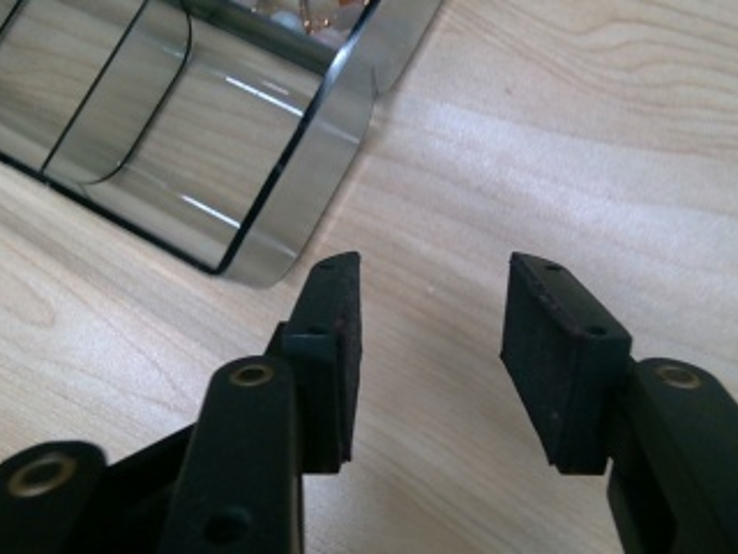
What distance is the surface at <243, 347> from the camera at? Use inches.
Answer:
5.6 inches.
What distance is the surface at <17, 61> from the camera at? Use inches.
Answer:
6.3 inches.
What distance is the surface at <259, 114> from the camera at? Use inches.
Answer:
5.9 inches.
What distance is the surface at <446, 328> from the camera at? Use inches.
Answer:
5.4 inches.
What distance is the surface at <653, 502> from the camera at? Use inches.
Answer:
2.5 inches.
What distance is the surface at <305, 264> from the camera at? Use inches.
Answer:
5.7 inches.
